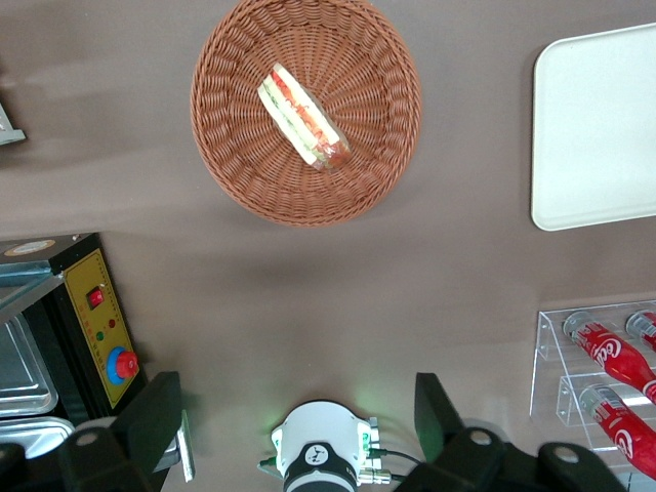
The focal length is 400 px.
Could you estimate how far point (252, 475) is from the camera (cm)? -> Around 80.9 cm.
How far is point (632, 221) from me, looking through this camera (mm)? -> Around 612 mm.
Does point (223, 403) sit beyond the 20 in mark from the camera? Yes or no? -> Yes.
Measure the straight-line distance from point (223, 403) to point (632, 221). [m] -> Around 0.756 m.
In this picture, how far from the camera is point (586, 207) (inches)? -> Around 23.7 in.
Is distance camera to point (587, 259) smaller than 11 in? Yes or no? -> No.
